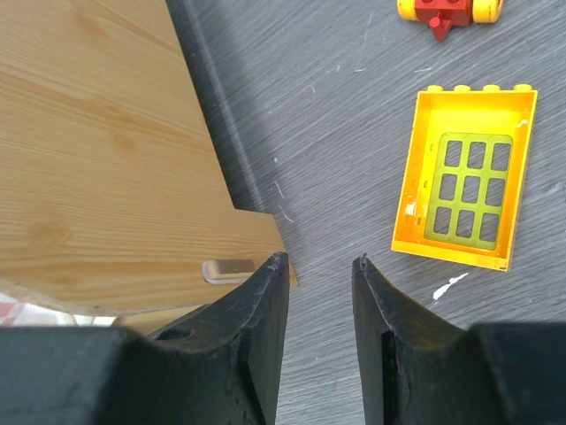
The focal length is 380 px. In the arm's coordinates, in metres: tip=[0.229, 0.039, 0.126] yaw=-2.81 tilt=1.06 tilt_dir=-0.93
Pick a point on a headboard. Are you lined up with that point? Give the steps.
Headboard: pixel (80, 150)
Where the gripper would land if lowered vertically: (408, 261)
Gap right in the image ≈ -0.119 m
Gap up in the image ≈ 0.054 m
Image right, in the arm's axes = (cos(yaw), sin(yaw)) = (cos(-2.81), sin(-2.81)) = (-0.946, -0.326)
Image up, in the arm's axes = (-sin(yaw), cos(yaw)) = (0.326, -0.946)
Move = gap right × image right + gap up × image up = -0.119 × (-0.946, -0.326) + 0.054 × (0.326, -0.946) = (0.130, -0.012) m
New position = tip + move = (0.229, 0.039) + (0.130, -0.012) = (0.359, 0.027) m
Length of the move = √(0.130² + (-0.012)²) = 0.131 m
Lined up (within 0.02 m)? 0.131 ≥ 0.02, so no
